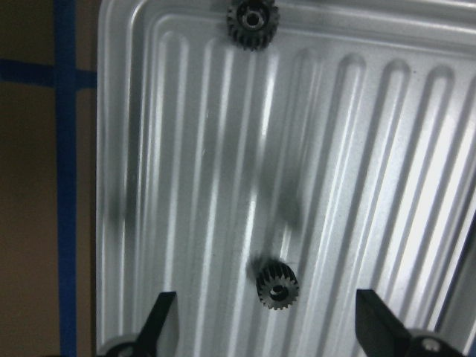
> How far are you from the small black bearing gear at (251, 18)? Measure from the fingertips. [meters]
Roughly 0.125 meters.
